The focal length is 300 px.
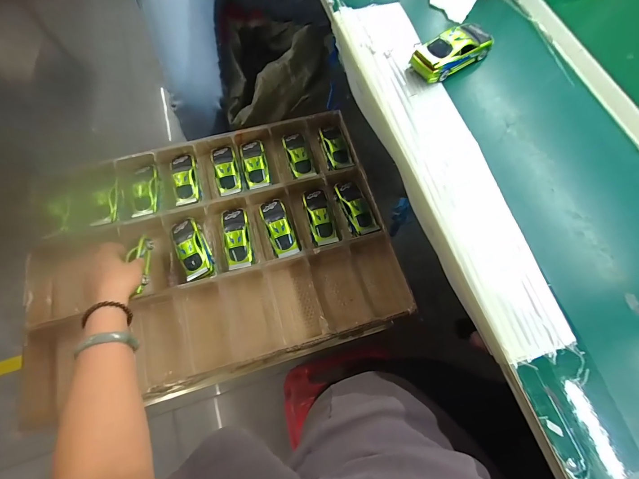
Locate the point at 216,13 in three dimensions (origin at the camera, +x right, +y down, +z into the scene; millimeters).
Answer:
(-288, -632, 829)

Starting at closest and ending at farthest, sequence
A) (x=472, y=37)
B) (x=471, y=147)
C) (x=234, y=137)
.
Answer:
1. (x=471, y=147)
2. (x=472, y=37)
3. (x=234, y=137)

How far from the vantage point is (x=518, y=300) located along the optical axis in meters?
0.32

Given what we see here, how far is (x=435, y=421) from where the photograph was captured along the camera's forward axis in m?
0.36

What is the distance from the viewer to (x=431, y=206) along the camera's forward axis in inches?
14.29

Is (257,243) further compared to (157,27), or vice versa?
(157,27)

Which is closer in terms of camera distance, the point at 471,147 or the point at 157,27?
the point at 471,147

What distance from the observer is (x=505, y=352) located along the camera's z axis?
0.31 m

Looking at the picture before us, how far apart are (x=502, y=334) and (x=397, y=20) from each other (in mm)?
480

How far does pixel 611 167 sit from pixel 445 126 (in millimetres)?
246

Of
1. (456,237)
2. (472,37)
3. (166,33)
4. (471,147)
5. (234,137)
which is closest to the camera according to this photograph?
(456,237)

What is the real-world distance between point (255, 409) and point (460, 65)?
0.88 metres

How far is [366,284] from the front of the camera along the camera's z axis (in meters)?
0.57

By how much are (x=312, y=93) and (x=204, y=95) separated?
29.0 centimetres

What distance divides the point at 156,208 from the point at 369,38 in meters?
0.49

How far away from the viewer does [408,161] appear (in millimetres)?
387

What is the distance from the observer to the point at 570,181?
0.50 m

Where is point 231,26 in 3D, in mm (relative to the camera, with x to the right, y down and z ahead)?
(-256, -621, 866)

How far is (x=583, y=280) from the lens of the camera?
0.53 m

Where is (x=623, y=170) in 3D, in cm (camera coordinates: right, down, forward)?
(40.8, -9.3, 39.9)

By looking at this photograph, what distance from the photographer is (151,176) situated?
24.17 inches

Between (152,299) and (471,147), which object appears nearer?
(471,147)

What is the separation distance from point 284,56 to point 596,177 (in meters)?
0.73
